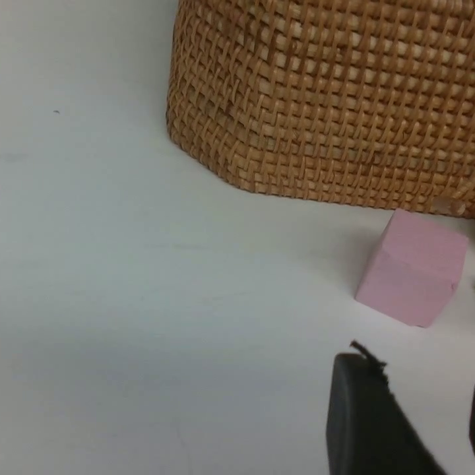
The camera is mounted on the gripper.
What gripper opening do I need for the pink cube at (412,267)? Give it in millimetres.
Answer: ~35 millimetres
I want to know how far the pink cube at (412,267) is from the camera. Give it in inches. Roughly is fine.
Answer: ~10 inches
